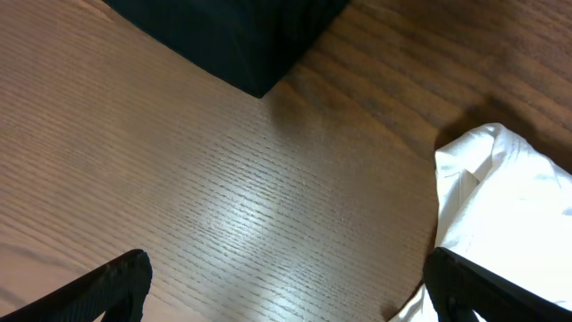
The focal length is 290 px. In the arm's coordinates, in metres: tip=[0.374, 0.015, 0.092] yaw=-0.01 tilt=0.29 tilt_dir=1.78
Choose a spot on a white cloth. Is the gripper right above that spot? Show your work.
White cloth: at (503, 187)
Going straight down, the gripper lands at: (296, 185)
Error right in the picture ≈ 0.128 m
Error up in the picture ≈ 0.004 m
Picture right, in the arm's axes = (cos(yaw), sin(yaw)) = (cos(-0.01), sin(-0.01)) = (1.000, -0.010)
Picture up, in the arm's axes = (-sin(yaw), cos(yaw)) = (0.010, 1.000)
Move = error right · picture right + error up · picture up = 0.128 · (1.000, -0.010) + 0.004 · (0.010, 1.000) = (0.128, 0.003) m
Target = tip + move = (0.374, 0.015) + (0.128, 0.003) = (0.502, 0.018) m
Length of the move = √(0.128² + 0.003²) = 0.128 m
Lined up (within 0.02 m)? 0.128 ≥ 0.02, so no
